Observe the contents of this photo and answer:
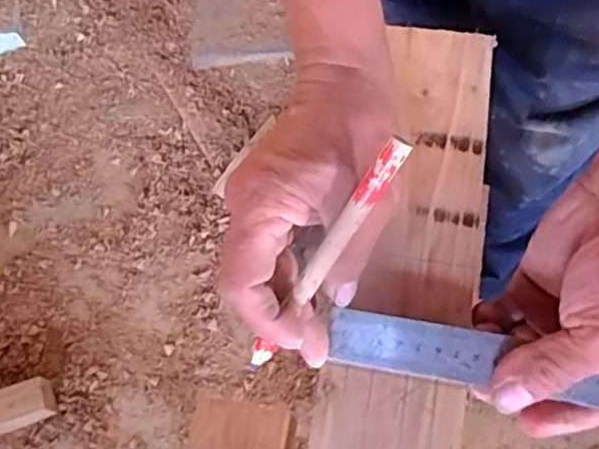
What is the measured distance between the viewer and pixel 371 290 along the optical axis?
0.35m

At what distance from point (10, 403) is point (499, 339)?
0.93 metres

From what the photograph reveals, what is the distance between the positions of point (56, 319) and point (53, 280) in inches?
3.24

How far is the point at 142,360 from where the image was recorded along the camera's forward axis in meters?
1.09

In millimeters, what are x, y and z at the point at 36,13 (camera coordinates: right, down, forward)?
(-576, -457, 1343)

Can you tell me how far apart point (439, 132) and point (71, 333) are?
924 mm

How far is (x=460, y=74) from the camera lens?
40.9cm

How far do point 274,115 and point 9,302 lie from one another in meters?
0.63

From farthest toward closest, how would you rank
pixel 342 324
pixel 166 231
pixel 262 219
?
pixel 166 231 → pixel 342 324 → pixel 262 219

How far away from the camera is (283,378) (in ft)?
3.51

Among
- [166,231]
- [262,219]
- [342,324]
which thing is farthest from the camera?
[166,231]

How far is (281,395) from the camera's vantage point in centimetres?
106.2

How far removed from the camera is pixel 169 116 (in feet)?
4.25

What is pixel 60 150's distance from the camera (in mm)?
1295

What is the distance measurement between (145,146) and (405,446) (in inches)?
42.32

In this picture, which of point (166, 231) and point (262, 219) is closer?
point (262, 219)

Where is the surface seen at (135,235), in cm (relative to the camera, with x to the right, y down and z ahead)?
(-32.3, 2.4, 119.7)

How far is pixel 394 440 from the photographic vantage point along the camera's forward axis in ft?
1.03

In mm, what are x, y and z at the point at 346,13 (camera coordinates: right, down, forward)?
(22, -99, 296)

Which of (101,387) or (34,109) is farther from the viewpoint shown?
(34,109)

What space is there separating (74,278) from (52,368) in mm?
177

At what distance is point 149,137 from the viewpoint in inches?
50.67

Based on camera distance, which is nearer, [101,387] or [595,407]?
[595,407]
